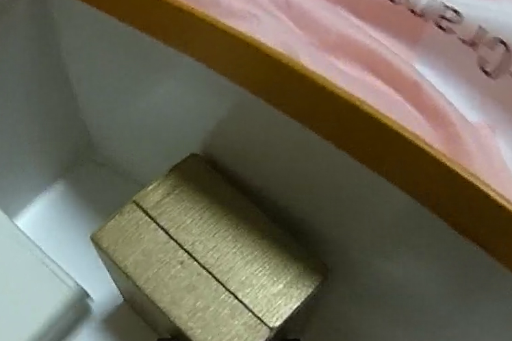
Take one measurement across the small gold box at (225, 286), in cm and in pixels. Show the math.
Physical size: about 5.5 cm
Edges: (133, 198), (275, 334)
Apparent size = sqrt((275 - 133)^2 + (334 - 198)^2) = 197 px
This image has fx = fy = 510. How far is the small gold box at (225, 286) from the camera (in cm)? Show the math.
Depth = focal length * physical size / apparent size = 510 * 5.5 / 197 = 14.2 cm
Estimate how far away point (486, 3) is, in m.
0.257
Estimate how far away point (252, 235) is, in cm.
14.0
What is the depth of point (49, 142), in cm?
19.5
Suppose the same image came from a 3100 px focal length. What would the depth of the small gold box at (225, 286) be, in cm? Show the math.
Depth = focal length * physical size / apparent size = 3100 * 5.5 / 197 = 86.5 cm
